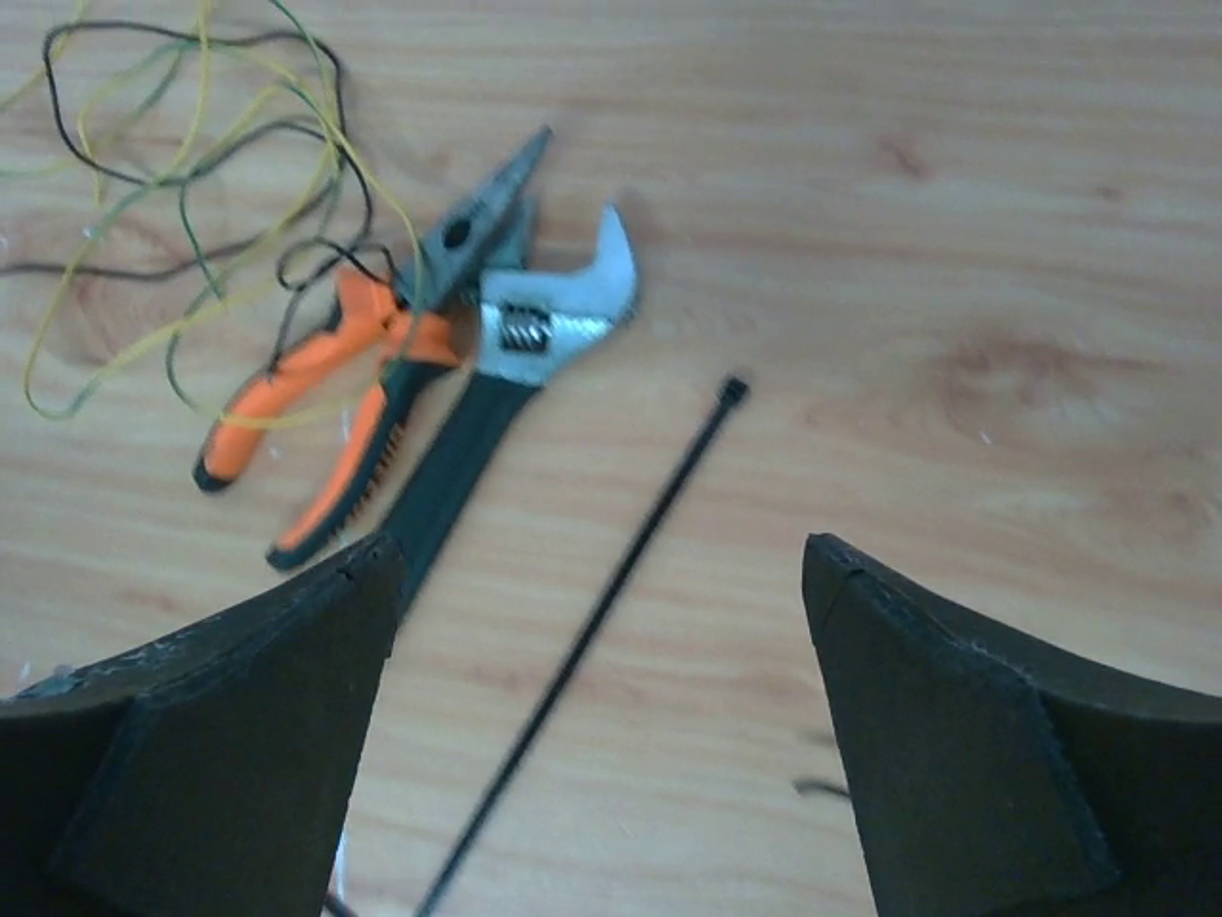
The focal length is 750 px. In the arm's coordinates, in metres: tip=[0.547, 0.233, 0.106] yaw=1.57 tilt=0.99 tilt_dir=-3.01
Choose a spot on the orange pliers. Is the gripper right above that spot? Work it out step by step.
Orange pliers: at (485, 230)
Going straight down, the gripper lands at: (637, 545)
Offset right in the image ≈ -0.042 m
Offset up in the image ≈ 0.094 m
Image right, in the arm's axes = (cos(yaw), sin(yaw)) = (cos(1.57), sin(1.57)) = (0.001, 1.000)
Image up, in the arm's axes = (-sin(yaw), cos(yaw)) = (-1.000, 0.001)
Move = offset right × image right + offset up × image up = -0.042 × (0.001, 1.000) + 0.094 × (-1.000, 0.001) = (-0.094, -0.042) m
New position = tip + move = (0.547, 0.233) + (-0.094, -0.042) = (0.453, 0.191) m
Length of the move = √((-0.094)² + (-0.042)²) = 0.103 m
Lined up (within 0.02 m)? 0.103 ≥ 0.02, so no
